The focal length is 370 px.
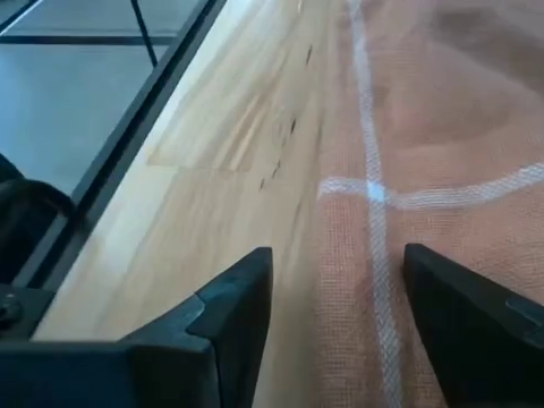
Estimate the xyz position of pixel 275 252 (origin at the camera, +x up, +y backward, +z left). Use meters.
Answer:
(-0.016, -0.121, -0.002)

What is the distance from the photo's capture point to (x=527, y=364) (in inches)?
2.11

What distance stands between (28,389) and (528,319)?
0.072 meters

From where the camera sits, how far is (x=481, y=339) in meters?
0.065

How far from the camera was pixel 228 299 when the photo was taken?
0.234 feet

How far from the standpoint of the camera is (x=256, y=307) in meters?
0.086

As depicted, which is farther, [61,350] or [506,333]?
[506,333]

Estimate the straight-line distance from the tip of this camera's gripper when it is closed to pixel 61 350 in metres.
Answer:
0.082

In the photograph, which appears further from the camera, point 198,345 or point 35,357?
point 198,345

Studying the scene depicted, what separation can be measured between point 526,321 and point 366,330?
0.135ft

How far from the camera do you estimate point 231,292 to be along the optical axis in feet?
0.242

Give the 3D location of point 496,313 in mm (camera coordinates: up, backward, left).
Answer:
(-20, -63, -41)

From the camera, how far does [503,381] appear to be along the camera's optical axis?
0.059m

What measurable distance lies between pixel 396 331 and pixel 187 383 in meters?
0.063

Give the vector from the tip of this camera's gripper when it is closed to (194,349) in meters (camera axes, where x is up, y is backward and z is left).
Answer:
(-0.002, 0.055, 0.032)

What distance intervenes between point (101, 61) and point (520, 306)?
7.066ft

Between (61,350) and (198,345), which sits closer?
(61,350)

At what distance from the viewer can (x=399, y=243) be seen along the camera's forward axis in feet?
0.355

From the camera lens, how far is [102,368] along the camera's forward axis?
0.036m

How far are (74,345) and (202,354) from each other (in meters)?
0.021

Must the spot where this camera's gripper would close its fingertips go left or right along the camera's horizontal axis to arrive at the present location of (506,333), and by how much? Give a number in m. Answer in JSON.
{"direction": "right", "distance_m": 0.019}

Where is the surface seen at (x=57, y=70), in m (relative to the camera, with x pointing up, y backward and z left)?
(0.658, -1.902, 1.053)

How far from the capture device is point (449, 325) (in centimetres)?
7.7

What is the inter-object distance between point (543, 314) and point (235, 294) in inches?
2.26
